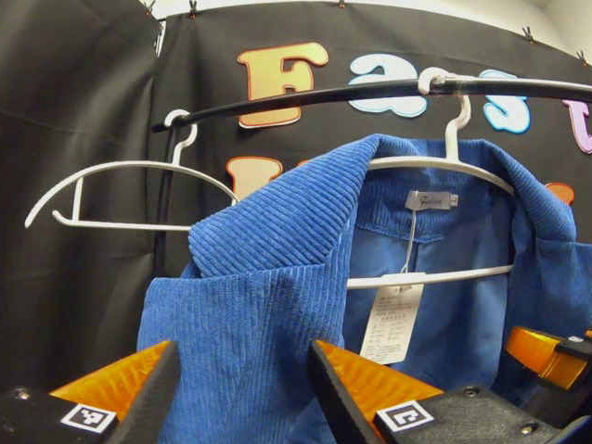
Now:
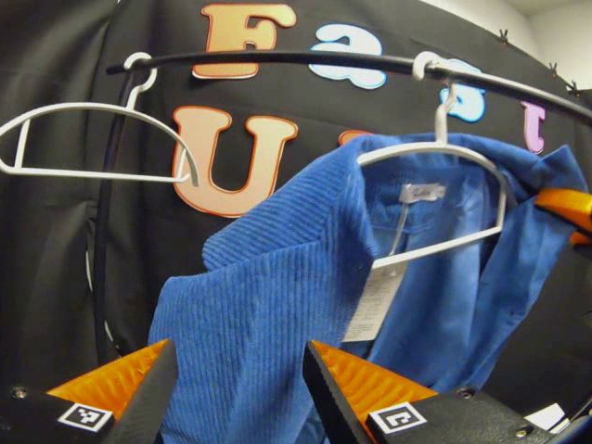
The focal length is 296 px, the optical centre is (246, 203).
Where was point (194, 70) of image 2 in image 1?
[240, 121]
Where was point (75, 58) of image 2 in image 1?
[127, 117]
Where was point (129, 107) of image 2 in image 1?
[173, 163]
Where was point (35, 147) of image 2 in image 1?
[100, 204]
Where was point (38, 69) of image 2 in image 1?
[93, 128]
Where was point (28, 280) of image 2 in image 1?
[93, 325]
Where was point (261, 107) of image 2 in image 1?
[309, 152]
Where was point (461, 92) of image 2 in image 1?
[502, 103]
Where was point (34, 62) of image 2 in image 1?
[86, 122]
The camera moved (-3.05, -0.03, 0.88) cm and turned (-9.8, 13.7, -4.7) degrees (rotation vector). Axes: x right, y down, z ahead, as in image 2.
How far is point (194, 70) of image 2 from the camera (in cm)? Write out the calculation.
In image 1: (240, 121)
Lens distortion: too large to triangulate
Estimated depth ~ 71.6 cm
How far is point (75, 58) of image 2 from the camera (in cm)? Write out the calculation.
In image 1: (127, 117)
Lens distortion: too large to triangulate
Estimated depth ~ 62.8 cm
